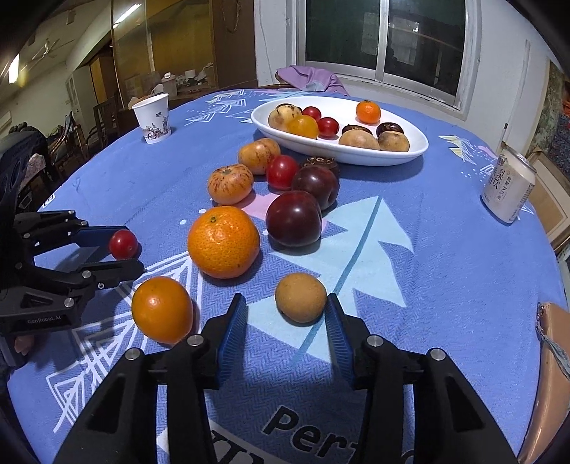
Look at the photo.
If I'm looking through this camera, how far away is pixel [203, 294]? Reply in plain English. Pixel [203, 294] has a depth from the camera of 137 millimeters.
Find which of pixel [439, 201] and pixel [359, 249] lies farther from the camera. Reply in plain English. Comparing how far pixel [439, 201] and pixel [359, 249] are from the camera, the farther is pixel [439, 201].
For this image, determine the depth of pixel [343, 291]. Reply in plain English. From where the picture was taken, pixel [343, 291] is about 138 millimeters away.
How much distance lies between pixel [203, 294] and pixel [434, 143], point to point? Reply in plain English. A straight line from pixel [203, 294] to pixel [434, 143] would be 440 millimeters long.
depth from camera for pixel [434, 143]
Reply in plain English. From the lens, pixel [434, 143] is about 314 millimeters away.
What depth would a depth sensor at the camera report for pixel [414, 163]? Reply in plain English. Along the camera's viewing axis, pixel [414, 163] is 254 millimeters out.
Looking at this photo, what's the depth of pixel [393, 359]? Reply in plain English. From the viewpoint of this photo, pixel [393, 359] is 61 millimeters away.
